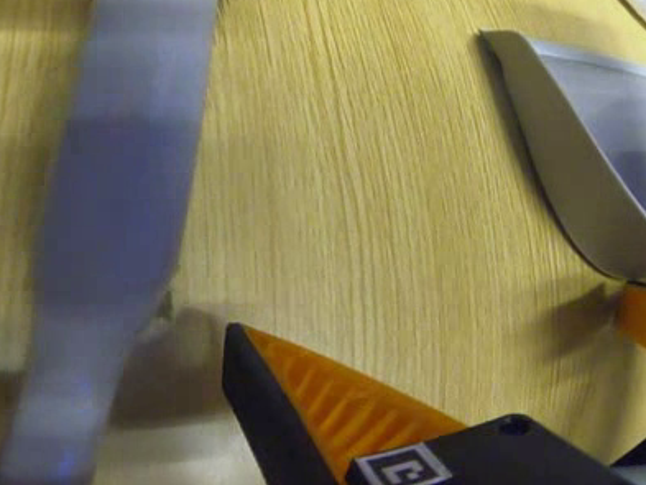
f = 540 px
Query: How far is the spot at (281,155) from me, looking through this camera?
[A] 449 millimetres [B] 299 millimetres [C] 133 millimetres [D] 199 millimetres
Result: [D]
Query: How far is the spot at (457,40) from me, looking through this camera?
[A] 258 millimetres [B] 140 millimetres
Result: [A]
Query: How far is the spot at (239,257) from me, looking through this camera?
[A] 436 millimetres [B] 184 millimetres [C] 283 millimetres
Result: [B]
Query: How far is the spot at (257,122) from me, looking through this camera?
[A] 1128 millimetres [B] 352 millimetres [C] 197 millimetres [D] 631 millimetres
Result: [C]
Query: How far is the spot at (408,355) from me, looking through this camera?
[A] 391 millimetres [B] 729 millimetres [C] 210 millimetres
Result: [C]
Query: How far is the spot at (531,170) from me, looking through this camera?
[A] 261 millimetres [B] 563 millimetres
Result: [A]
